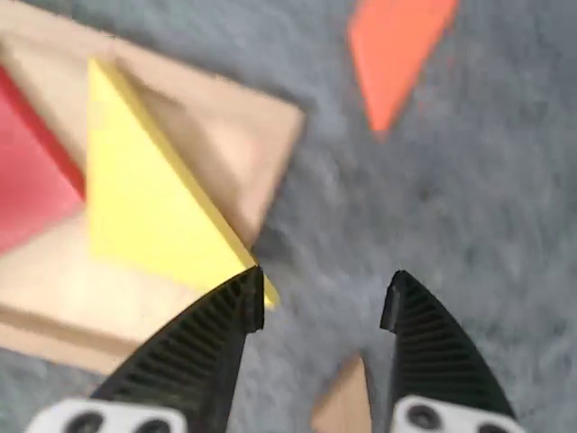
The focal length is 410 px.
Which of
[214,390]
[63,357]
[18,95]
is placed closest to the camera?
[214,390]

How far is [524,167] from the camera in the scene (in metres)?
0.155

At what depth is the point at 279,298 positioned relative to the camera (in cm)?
16.6

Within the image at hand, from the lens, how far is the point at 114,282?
16.3 cm

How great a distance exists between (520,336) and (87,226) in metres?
0.183

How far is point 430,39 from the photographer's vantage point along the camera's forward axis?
14.0 centimetres

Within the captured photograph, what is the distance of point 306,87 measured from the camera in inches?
5.71

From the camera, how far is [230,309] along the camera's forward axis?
106 millimetres

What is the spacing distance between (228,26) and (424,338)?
116mm

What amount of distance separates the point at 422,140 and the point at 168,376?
116 mm

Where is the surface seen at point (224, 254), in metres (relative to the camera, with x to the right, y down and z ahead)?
(-0.026, 0.013, 0.143)

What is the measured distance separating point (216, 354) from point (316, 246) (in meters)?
0.077

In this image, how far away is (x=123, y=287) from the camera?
164 mm

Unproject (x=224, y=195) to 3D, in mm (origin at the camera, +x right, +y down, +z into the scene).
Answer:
(-28, -8, 155)

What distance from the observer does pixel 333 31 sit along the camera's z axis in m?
0.140

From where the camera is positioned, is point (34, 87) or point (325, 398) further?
point (325, 398)

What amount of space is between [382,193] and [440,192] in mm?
22

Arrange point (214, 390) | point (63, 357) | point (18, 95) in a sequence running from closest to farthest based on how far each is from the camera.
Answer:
point (214, 390)
point (18, 95)
point (63, 357)

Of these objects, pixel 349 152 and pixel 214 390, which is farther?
pixel 349 152

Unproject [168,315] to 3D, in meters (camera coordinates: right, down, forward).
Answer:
(-0.053, 0.040, 0.168)

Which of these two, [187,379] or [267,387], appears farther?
[267,387]

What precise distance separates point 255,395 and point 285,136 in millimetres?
115

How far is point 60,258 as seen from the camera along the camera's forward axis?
0.524ft
